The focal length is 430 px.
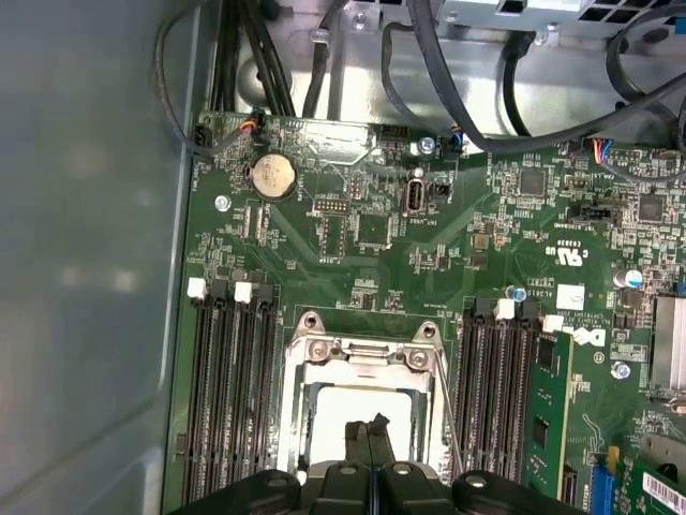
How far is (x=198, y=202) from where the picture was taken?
0.667 feet

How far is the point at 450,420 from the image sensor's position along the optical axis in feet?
0.652

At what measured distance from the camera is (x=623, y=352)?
202mm

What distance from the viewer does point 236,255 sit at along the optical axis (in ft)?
0.665

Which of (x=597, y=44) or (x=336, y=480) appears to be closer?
(x=336, y=480)

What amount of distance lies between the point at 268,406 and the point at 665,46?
0.272m

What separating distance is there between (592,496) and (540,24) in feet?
0.675

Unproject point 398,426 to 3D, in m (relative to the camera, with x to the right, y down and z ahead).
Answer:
(0.026, 0.074, 0.192)

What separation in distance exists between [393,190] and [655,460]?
158 millimetres

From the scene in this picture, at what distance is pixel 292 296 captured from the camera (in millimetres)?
202

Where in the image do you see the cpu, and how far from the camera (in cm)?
(330, 423), 19.2 cm

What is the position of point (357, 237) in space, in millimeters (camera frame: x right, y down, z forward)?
(7, -12, 203)

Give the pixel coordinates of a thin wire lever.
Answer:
[450, 413]

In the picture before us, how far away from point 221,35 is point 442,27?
0.375 feet

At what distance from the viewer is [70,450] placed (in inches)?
5.13

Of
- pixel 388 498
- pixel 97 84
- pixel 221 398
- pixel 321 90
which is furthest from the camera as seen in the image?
pixel 321 90

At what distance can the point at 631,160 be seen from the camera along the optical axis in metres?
0.204

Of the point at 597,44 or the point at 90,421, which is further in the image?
the point at 597,44

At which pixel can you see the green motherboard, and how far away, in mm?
[363,231], 203 mm

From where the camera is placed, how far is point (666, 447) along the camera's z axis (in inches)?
6.61
